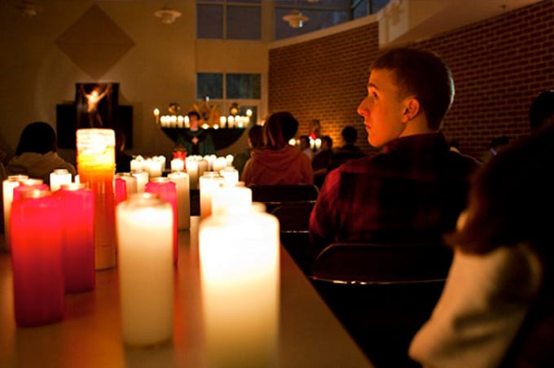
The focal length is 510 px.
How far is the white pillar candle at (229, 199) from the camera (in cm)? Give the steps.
Endpoints: (211, 201), (252, 193)
Actual span ≈ 9.5 cm
Span in the image = sqrt((252 - 211)^2 + (201 - 193)^2) = 42 px
Depth = focal length * actual span / span in the image = 510 * 9.5 / 42 = 115.4 cm
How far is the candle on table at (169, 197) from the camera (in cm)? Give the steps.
Endpoints: (145, 184), (177, 261)
Actual span ≈ 21.2 cm
Span in the image = sqrt((177 - 145)^2 + (261 - 184)^2) = 83 px
Depth = focal length * actual span / span in the image = 510 * 21.2 / 83 = 130.3 cm
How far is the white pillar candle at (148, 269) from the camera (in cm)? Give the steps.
Endpoints: (144, 192), (147, 345)
Actual span ≈ 24.2 cm
Span in the image = sqrt((147 - 144)^2 + (345 - 192)^2) = 153 px
Depth = focal length * actual span / span in the image = 510 * 24.2 / 153 = 80.7 cm
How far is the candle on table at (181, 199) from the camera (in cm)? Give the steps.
Endpoints: (176, 171), (188, 229)
Actual span ≈ 19.6 cm
Span in the image = sqrt((188 - 176)^2 + (229 - 171)^2) = 59 px
Depth = focal length * actual span / span in the image = 510 * 19.6 / 59 = 169.4 cm
